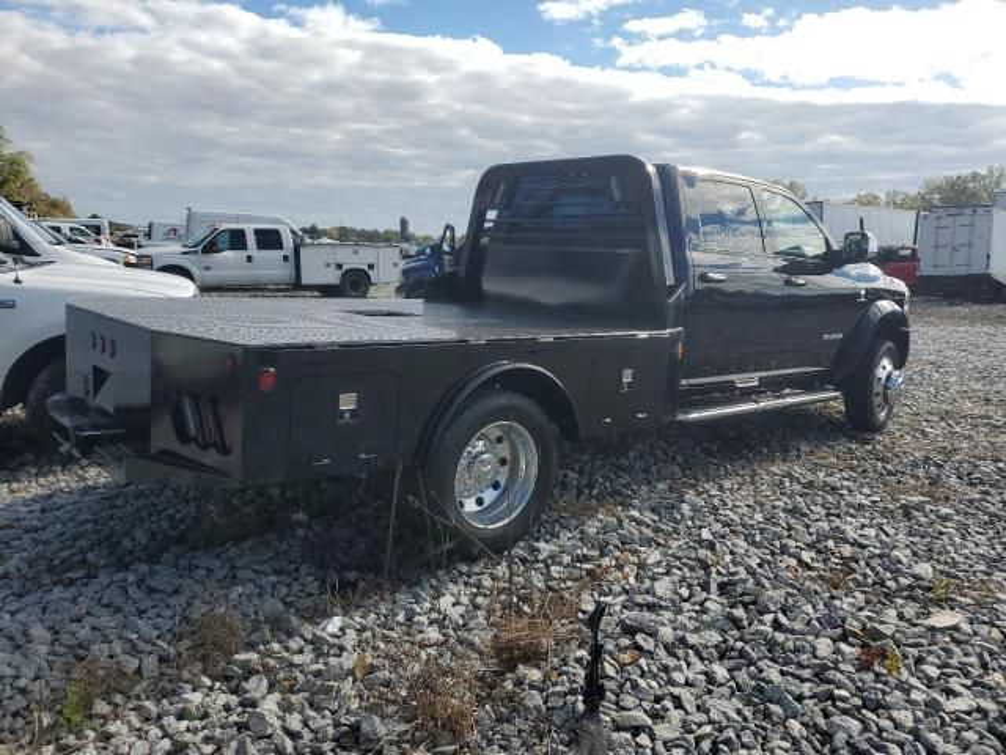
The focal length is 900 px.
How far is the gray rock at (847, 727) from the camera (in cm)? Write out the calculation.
Opposite edges: (828, 723), (862, 727)
Physical size ~ 12.5 cm
Size in the image = sqrt((862 - 828)**2 + (727 - 723)**2) = 34 px
Depth = focal length * physical size / size in the image = 900 * 12.5 / 34 = 330.9 cm
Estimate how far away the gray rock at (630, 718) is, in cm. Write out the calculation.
Opposite edges: (612, 721), (650, 718)
Physical size ~ 13.6 cm
Size in the image = sqrt((650 - 612)**2 + (721 - 718)**2) = 38 px
Depth = focal length * physical size / size in the image = 900 * 13.6 / 38 = 322.1 cm
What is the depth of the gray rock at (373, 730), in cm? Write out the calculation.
Opposite edges: (373, 714), (373, 748)
Physical size ~ 11.6 cm
Size in the image = 748 - 714 = 34 px
Depth = focal length * physical size / size in the image = 900 * 11.6 / 34 = 307.1 cm
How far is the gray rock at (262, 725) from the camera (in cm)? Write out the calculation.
Opposite edges: (247, 723), (278, 723)
Physical size ~ 10.9 cm
Size in the image = 278 - 247 = 31 px
Depth = focal length * physical size / size in the image = 900 * 10.9 / 31 = 316.5 cm
